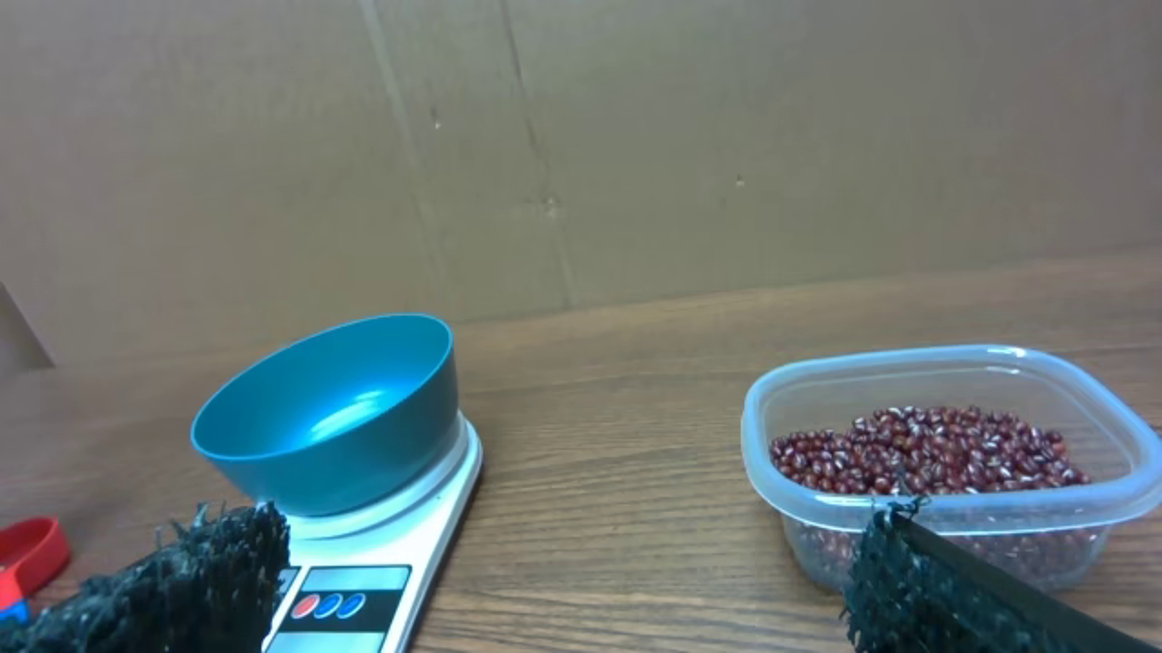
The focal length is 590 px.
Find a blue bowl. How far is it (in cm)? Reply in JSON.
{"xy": [329, 392], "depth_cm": 45.0}
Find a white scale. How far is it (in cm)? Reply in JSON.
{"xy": [369, 552], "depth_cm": 34.2}
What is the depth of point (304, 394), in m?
0.441
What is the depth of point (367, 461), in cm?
33.0
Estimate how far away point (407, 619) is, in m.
0.300
